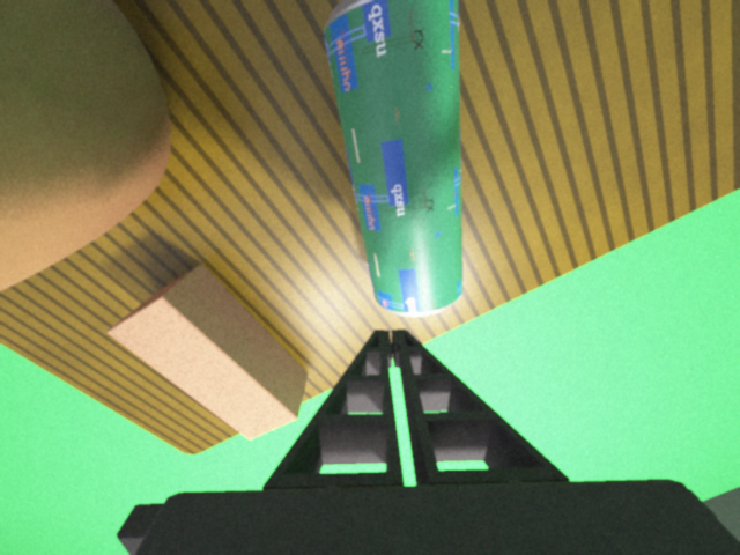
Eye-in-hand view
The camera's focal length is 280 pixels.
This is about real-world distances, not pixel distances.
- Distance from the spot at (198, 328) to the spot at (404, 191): 5.4 in
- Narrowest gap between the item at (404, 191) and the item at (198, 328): 3.7 in
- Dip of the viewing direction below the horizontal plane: 62°
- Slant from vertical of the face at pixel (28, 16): 3°
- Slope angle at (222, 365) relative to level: 0°
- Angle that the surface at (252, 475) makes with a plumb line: 90°
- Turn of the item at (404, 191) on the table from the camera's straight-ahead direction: 7°
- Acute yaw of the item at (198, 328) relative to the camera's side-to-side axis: 60°
